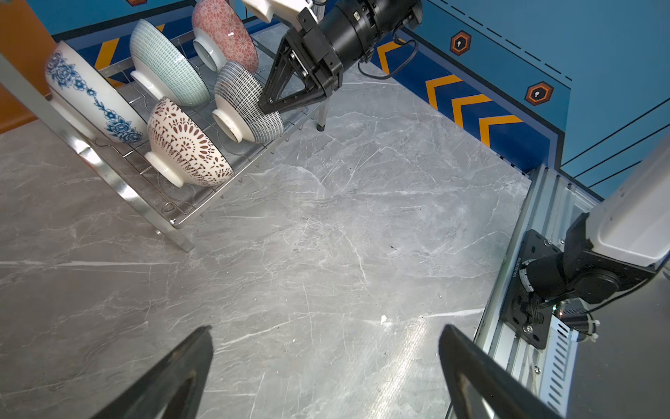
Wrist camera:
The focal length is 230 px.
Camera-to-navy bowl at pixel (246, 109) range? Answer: About 29.0 cm
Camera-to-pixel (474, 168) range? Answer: About 51.8 cm
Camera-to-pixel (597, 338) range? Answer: About 39.0 cm
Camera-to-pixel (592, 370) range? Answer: About 36.6 cm
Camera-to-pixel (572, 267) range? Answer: About 31.3 cm
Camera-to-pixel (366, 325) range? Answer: About 32.7 cm
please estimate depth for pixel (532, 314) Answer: About 37.6 cm
